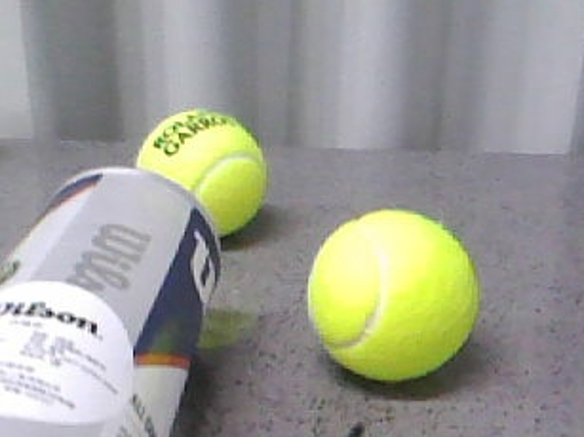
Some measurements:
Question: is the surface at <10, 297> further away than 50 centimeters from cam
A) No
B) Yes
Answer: A) No

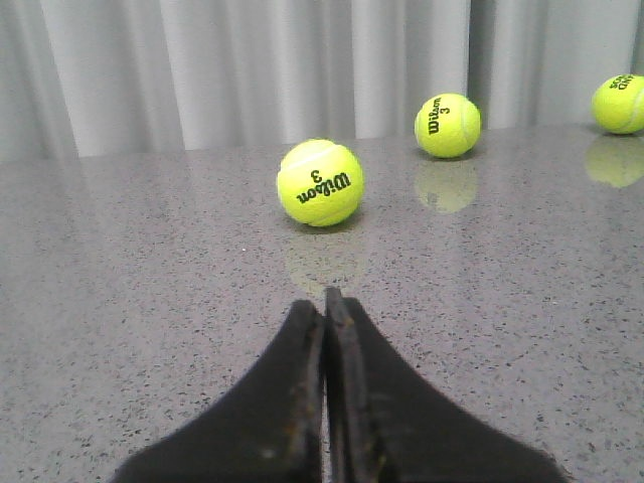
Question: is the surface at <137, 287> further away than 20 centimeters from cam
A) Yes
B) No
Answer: A) Yes

